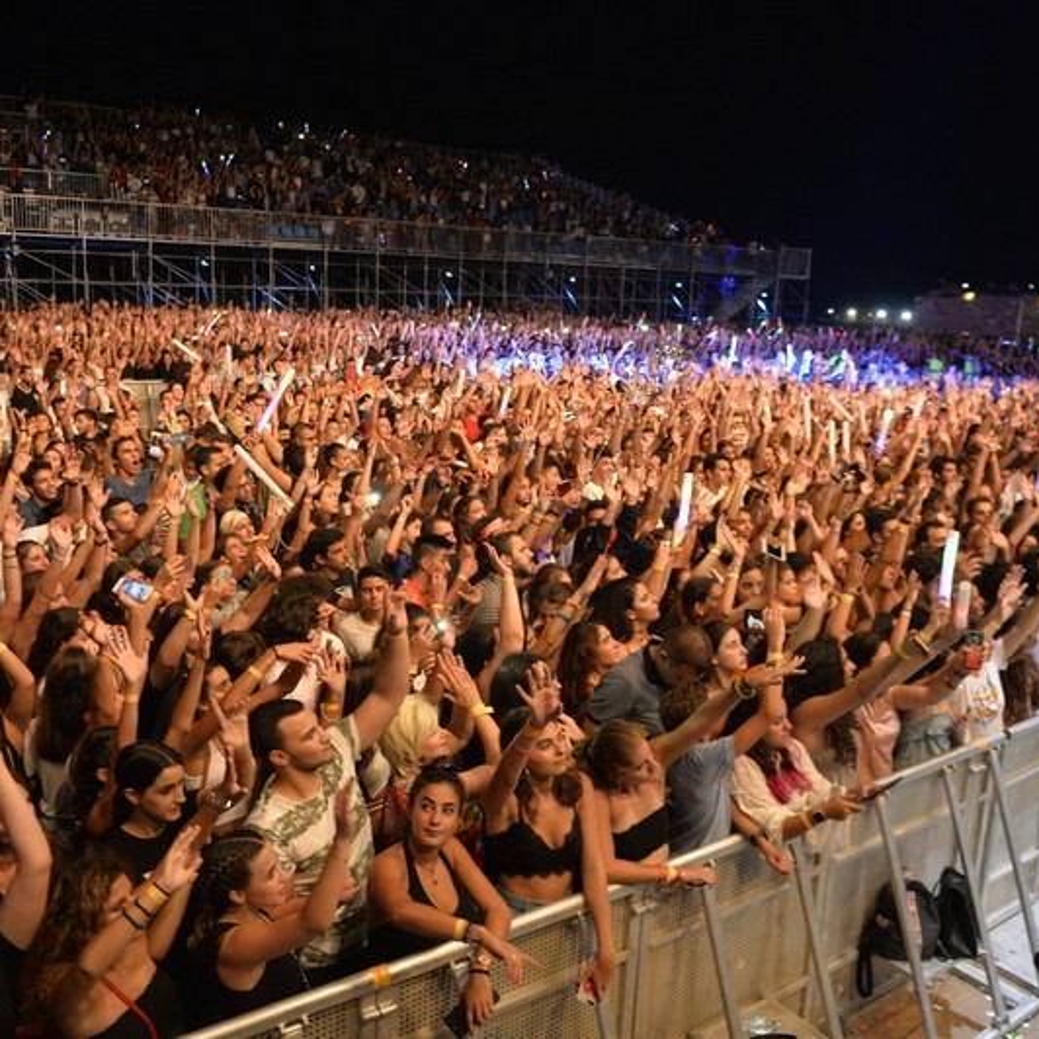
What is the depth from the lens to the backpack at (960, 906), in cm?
428.9
